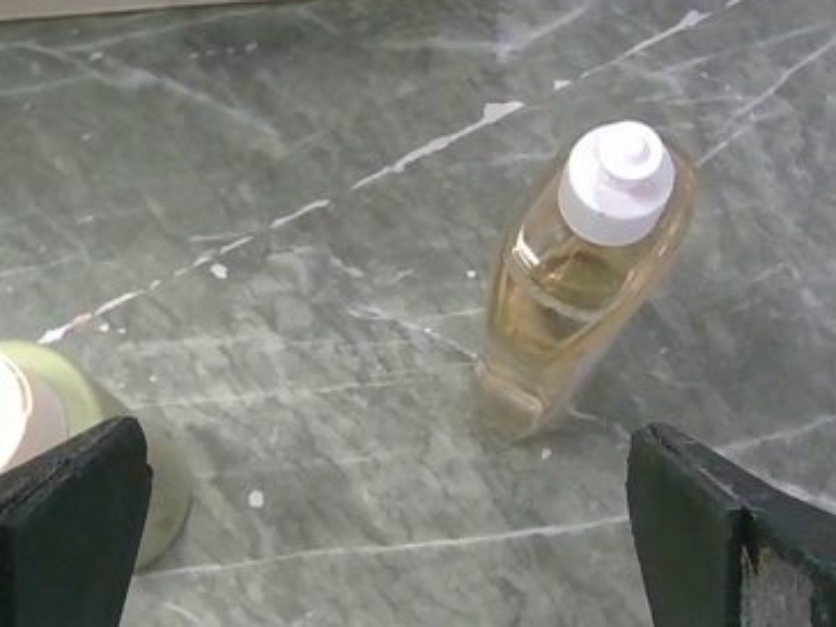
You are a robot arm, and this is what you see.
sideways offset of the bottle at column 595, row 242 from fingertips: Right by 54 millimeters.
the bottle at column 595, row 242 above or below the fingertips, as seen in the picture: Above.
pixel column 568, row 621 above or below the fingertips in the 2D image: Below.
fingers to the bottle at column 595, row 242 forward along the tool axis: 106 millimeters.
